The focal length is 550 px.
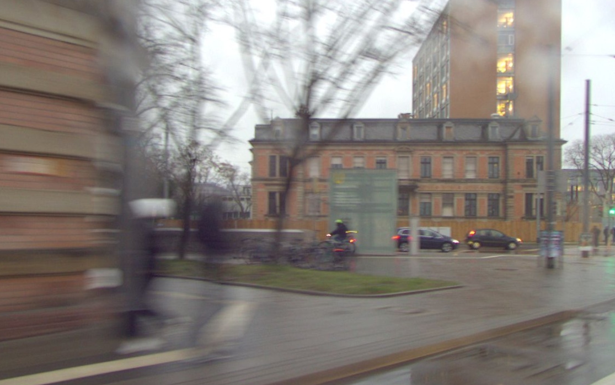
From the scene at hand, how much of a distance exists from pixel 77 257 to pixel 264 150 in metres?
58.1

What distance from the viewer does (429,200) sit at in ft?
212

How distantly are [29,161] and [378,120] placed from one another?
63.2 m

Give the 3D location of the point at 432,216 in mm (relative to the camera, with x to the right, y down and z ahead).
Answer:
(14498, 2738, 64205)

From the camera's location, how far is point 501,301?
10.5 metres

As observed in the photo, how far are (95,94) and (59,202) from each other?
1.39 m

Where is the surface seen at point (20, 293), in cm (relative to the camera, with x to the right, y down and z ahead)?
(-327, 111, 605)

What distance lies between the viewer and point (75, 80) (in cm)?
654

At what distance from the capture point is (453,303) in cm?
1027

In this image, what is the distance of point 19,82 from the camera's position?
240 inches

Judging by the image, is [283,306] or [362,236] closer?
[283,306]

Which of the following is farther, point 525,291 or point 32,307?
point 525,291

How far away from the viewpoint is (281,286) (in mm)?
12209

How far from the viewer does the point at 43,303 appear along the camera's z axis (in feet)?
20.4

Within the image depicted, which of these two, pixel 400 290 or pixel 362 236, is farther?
pixel 362 236

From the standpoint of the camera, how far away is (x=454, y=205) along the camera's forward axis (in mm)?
64465

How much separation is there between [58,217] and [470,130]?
63982 mm

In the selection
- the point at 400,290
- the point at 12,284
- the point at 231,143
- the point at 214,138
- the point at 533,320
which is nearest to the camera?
the point at 12,284

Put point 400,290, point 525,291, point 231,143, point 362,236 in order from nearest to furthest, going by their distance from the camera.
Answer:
point 400,290
point 525,291
point 231,143
point 362,236

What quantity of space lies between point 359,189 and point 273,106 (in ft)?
37.6

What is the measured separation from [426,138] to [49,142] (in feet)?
199

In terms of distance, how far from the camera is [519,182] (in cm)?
6346

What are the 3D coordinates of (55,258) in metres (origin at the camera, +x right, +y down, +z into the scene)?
(-2.97, 0.74, 6.30)
